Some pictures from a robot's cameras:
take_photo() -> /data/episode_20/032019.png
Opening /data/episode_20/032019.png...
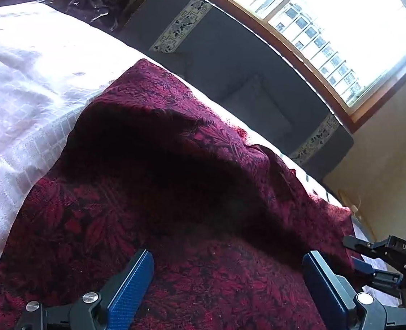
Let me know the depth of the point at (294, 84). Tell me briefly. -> Looks like 1.093 m.
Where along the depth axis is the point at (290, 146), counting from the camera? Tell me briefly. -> About 1.227 m from the camera.
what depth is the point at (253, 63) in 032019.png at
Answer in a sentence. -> It's roughly 1.063 m from the lens.
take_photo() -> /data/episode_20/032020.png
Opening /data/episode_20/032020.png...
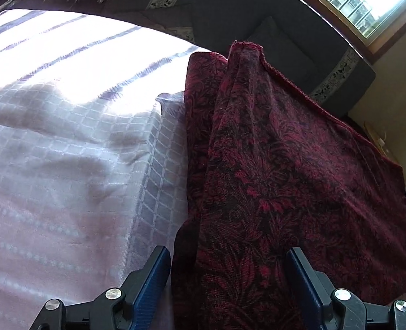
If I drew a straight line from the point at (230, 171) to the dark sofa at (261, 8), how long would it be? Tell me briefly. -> roughly 1.085 m
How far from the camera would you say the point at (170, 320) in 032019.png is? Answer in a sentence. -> The point at (170, 320) in 032019.png sits about 0.085 m away.
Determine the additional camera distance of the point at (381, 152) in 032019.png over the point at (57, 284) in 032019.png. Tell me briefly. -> About 1.292 m.
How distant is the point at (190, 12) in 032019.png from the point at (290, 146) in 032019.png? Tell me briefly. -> 0.946 m or so.
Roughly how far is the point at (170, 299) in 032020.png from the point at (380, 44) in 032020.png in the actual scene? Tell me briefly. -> Roughly 1.780 m.
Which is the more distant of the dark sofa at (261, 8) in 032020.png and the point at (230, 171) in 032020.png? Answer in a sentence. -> The dark sofa at (261, 8) in 032020.png lies farther out.
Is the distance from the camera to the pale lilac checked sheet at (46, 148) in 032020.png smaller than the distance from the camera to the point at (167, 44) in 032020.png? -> yes
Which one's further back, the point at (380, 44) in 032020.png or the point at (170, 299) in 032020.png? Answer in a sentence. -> The point at (380, 44) in 032020.png, it's more distant.
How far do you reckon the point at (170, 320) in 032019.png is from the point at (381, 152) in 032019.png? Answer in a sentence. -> They're about 1.943 m apart.
